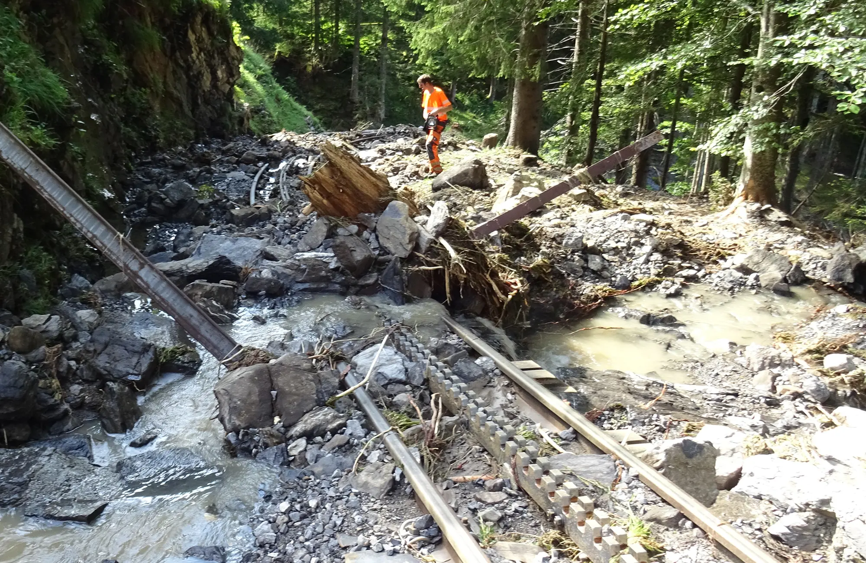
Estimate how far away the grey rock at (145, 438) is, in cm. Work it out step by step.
Edge pixels: (131, 447), (157, 431)
True span ≈ 24.2 cm
Apparent span = √((157 − 131)² + (447 − 431)²) = 31 px
Focal length ≈ 550 px
Distance from the camera = focal length × true span / apparent span = 550 × 24.2 / 31 = 429.4 cm
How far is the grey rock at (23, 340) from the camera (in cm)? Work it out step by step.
Edge pixels: (6, 340), (44, 340)
True span ≈ 31.4 cm
Apparent span = 44 − 6 = 38 px
Distance from the camera = focal length × true span / apparent span = 550 × 31.4 / 38 = 454.5 cm
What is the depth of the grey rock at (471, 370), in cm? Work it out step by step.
Edge pixels: (458, 360), (480, 378)
True span ≈ 28.0 cm
Apparent span = √((480 − 458)² + (378 − 360)²) = 28 px
Distance from the camera = focal length × true span / apparent span = 550 × 28.0 / 28 = 550.0 cm
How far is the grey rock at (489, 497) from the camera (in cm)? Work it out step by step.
Edge pixels: (474, 497), (507, 497)
True span ≈ 22.2 cm
Apparent span = 507 − 474 = 33 px
Distance from the camera = focal length × true span / apparent span = 550 × 22.2 / 33 = 370.0 cm
